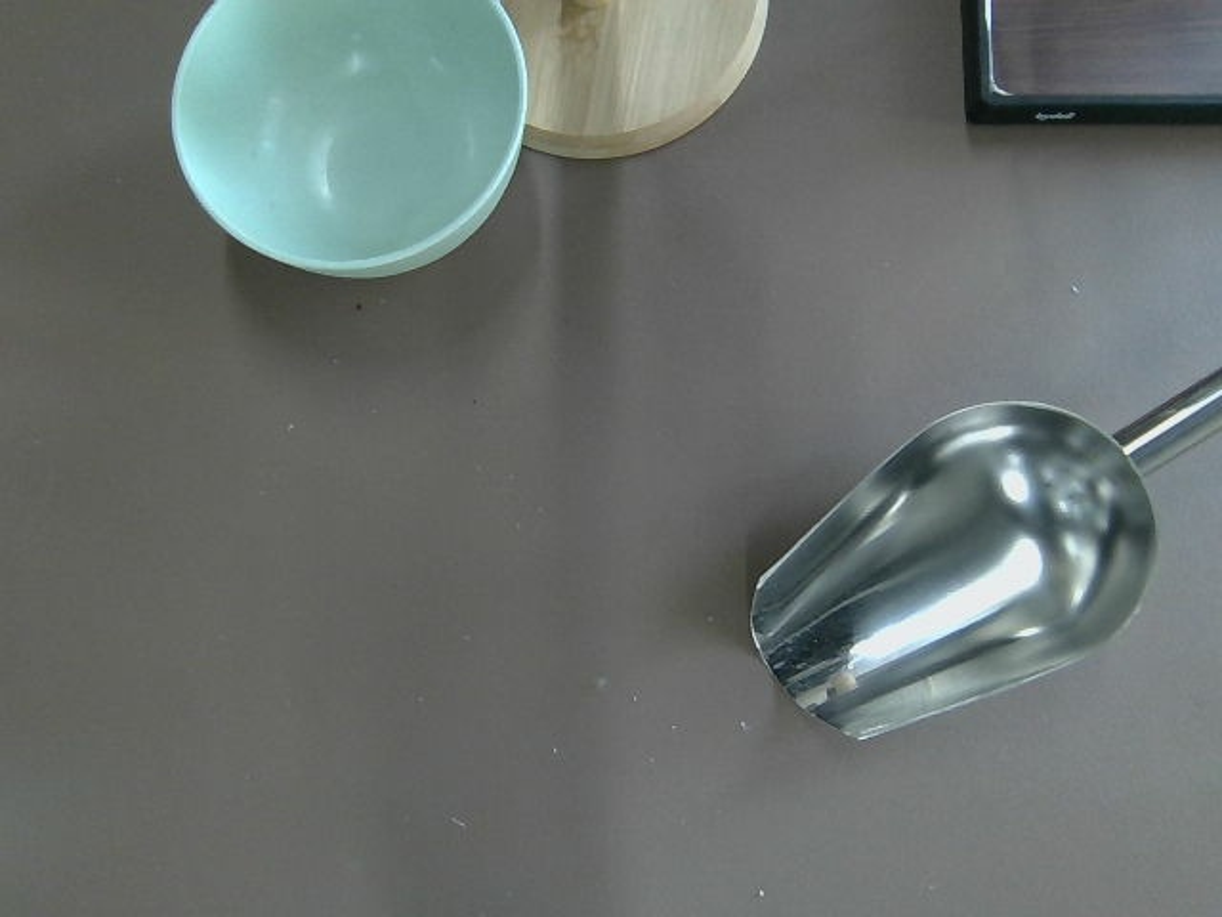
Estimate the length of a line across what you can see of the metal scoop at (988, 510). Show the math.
True size ≈ 10.4 cm
Endpoints: (954, 414), (1047, 672)
Apparent size = sqrt((1047 - 954)^2 + (672 - 414)^2) = 274 px
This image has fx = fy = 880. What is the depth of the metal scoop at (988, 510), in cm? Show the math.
Depth = focal length * true size / apparent size = 880 * 10.4 / 274 = 33.4 cm
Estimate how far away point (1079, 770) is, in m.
0.34
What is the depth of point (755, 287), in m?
0.38
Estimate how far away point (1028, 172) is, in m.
0.38
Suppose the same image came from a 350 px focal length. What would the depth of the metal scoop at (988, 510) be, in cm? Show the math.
Depth = focal length * true size / apparent size = 350 * 10.4 / 274 = 13.3 cm
